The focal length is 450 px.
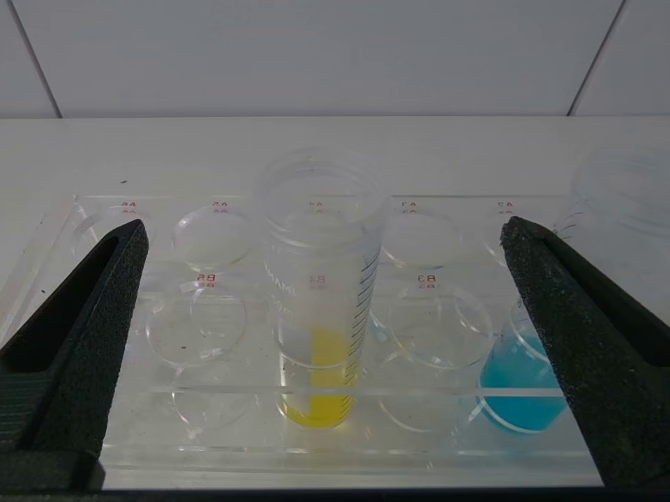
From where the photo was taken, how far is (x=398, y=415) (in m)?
0.193

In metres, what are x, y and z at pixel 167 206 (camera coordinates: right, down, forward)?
(-0.106, -0.028, 0.275)

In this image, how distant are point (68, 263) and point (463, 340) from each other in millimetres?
215

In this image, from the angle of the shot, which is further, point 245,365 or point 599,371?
point 245,365

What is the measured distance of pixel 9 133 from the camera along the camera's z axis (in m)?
0.321

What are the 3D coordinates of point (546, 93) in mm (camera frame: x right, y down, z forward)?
(157, -118, 352)

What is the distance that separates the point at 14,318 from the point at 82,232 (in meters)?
0.063

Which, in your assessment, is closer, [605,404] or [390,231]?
[605,404]

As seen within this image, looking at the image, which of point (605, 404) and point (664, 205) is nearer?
point (605, 404)

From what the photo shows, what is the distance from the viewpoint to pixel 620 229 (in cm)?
28.0

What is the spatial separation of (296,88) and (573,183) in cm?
20.1

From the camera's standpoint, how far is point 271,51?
0.314 m

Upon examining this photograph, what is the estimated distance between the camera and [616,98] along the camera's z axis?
1.179 ft

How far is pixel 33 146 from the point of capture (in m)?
0.312

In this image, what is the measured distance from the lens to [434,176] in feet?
1.012

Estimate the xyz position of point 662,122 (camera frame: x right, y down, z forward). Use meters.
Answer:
(0.249, -0.099, 0.367)

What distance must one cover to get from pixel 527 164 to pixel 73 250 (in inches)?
11.75

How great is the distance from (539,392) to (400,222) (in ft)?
0.470

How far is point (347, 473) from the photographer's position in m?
0.180

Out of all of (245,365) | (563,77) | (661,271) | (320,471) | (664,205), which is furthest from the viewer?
(563,77)

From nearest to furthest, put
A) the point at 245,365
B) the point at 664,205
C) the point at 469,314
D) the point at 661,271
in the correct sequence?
1. the point at 245,365
2. the point at 469,314
3. the point at 661,271
4. the point at 664,205

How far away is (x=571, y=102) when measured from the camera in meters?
0.359

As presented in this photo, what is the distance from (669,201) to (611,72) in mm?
108
